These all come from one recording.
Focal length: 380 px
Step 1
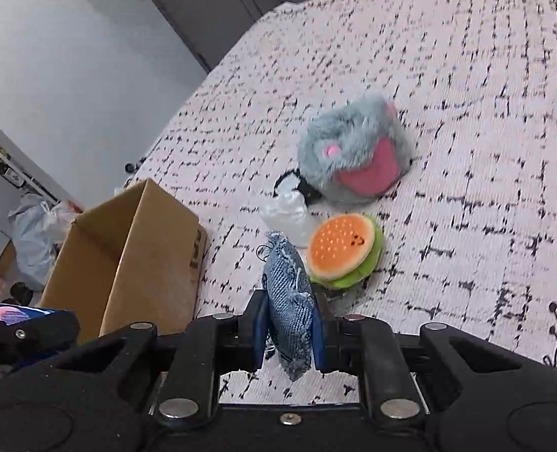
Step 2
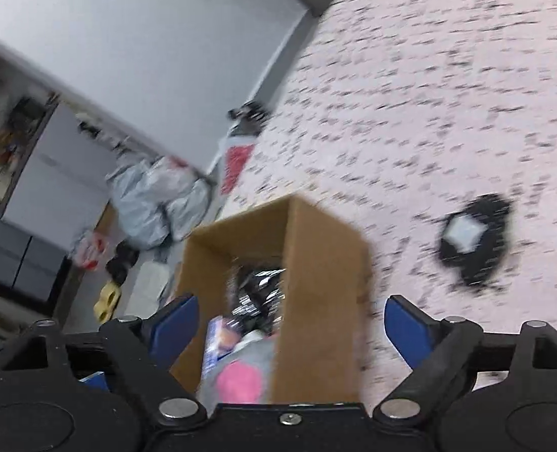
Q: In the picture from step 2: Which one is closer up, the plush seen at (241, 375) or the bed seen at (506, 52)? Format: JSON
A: {"result": "plush"}
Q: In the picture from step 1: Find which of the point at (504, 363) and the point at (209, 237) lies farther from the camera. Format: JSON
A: {"result": "point at (209, 237)"}
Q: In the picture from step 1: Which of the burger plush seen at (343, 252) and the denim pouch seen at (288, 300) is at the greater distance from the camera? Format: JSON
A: {"result": "burger plush"}
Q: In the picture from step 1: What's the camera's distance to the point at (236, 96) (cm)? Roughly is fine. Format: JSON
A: {"result_cm": 56}
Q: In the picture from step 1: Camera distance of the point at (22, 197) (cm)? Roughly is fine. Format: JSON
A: {"result_cm": 142}
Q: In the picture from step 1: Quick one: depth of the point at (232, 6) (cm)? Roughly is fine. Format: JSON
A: {"result_cm": 136}
